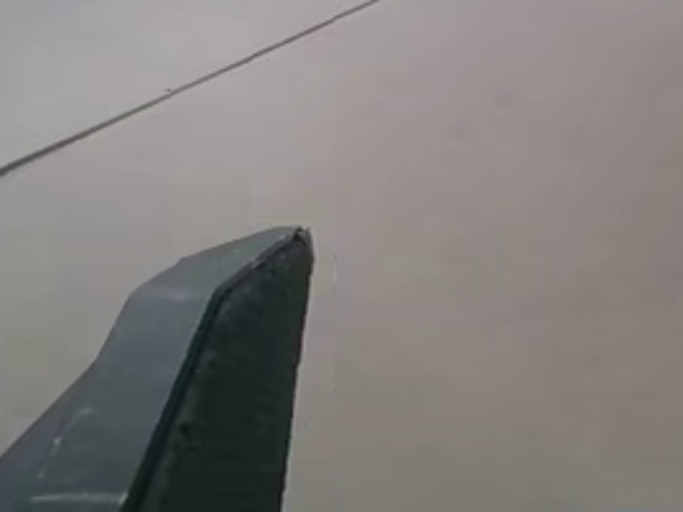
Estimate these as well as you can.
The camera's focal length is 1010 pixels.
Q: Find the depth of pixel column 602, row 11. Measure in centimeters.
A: roughly 32.1 centimeters
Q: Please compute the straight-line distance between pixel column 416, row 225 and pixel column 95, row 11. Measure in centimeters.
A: roughly 12.5 centimeters
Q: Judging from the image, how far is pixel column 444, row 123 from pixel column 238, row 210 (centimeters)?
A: roughly 6.5 centimeters
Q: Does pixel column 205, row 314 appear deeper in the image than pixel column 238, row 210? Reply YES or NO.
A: NO
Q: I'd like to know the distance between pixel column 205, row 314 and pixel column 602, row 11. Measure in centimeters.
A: roughly 27.4 centimeters
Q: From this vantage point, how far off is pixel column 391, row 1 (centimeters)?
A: roughly 32.1 centimeters
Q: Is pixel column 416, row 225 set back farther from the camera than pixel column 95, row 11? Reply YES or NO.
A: NO
